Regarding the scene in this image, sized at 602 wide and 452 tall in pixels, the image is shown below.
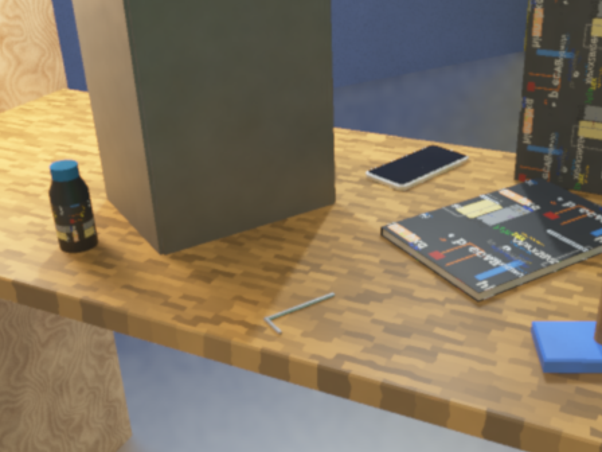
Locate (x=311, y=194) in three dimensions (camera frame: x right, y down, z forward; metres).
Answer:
(0.012, -0.038, 0.925)

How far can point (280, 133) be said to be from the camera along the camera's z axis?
869 mm

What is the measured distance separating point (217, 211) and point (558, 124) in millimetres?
431

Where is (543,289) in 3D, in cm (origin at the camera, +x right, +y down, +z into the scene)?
(24.3, 6.4, 75.3)

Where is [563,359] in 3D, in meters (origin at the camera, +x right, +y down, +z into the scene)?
(0.220, 0.112, 0.630)

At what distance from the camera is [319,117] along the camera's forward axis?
0.889m

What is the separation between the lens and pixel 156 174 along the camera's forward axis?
809 mm

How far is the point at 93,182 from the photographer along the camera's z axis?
1.041 meters

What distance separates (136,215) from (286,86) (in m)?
0.228

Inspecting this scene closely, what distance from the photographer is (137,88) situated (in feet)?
2.515

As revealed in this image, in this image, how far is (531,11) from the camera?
2.918ft

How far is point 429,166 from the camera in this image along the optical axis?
3.356 feet

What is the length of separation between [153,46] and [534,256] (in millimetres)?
442

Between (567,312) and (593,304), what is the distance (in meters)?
0.031

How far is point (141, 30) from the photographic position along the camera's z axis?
0.743 metres

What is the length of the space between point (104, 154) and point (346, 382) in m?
0.455

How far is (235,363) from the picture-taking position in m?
0.712
